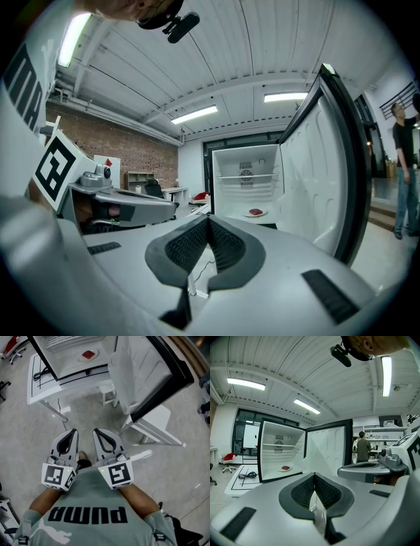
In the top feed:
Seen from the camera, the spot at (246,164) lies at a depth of 0.70 m.
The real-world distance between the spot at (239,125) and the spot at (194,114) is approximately 1.89 m.
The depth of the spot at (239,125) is 3.31 m.
